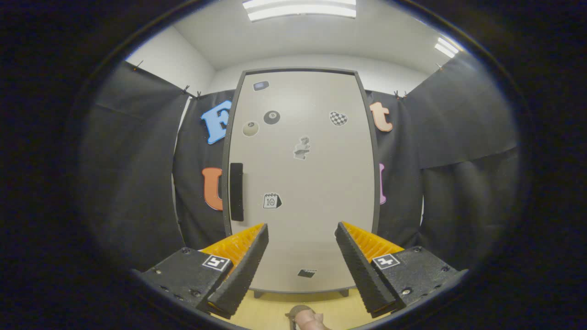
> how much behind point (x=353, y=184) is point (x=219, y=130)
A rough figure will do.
648 millimetres
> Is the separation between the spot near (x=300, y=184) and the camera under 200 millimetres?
Nope
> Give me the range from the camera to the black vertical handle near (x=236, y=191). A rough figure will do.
313 millimetres
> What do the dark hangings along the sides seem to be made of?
They seem to be made of black fabric.
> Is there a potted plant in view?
No, there isn't.
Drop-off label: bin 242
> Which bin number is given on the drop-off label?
Bin 242
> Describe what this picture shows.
A robot gripper with black and orange fingers faces a pale, dark-edged panel with a black handle and scattered stickers, with dark curtains and colourful letters on either side.
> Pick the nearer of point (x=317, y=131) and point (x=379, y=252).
Point (x=379, y=252)
